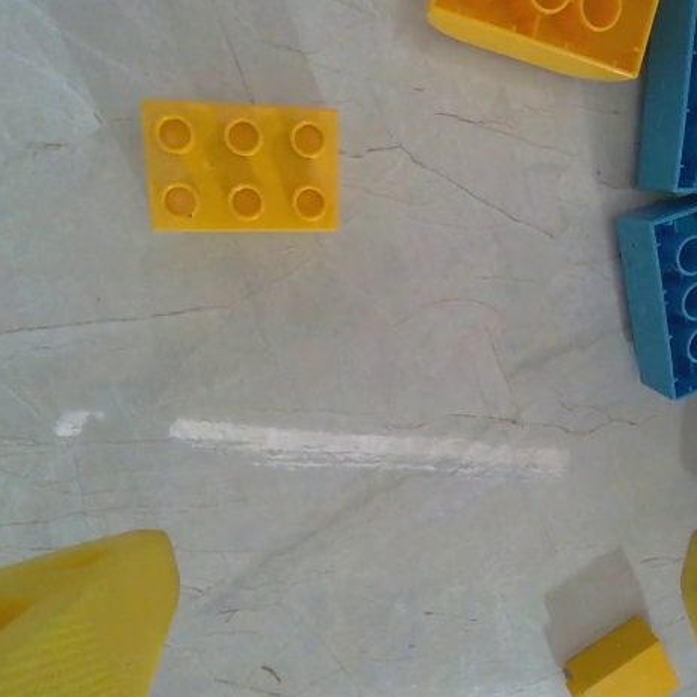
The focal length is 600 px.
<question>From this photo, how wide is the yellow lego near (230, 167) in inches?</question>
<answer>1.2</answer>
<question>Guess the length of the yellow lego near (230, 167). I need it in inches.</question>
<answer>1.8</answer>
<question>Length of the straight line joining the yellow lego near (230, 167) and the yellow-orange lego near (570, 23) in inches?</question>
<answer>4.0</answer>
